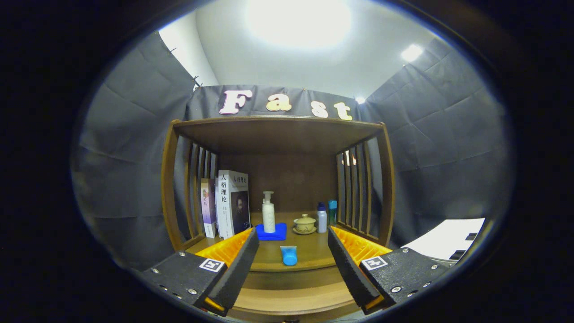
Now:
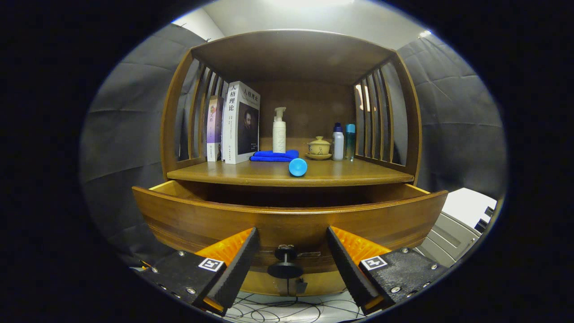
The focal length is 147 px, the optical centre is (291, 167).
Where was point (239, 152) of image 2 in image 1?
[235, 233]
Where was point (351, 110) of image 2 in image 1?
[333, 180]
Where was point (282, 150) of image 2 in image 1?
[272, 228]
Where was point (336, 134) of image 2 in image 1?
[320, 213]
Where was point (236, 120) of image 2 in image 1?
[230, 209]
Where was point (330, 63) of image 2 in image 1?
[315, 142]
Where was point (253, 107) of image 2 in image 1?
[242, 191]
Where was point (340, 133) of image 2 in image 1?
[323, 212]
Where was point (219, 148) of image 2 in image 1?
[215, 227]
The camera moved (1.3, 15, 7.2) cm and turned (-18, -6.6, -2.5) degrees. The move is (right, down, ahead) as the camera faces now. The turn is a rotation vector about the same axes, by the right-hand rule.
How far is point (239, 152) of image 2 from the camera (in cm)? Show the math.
In image 1: (235, 233)
Lens distortion: too large to triangulate
Depth by eye ≈ 38.4 cm
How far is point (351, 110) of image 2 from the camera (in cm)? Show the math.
In image 1: (333, 180)
Lens distortion: too large to triangulate
Depth by eye ≈ 54.4 cm
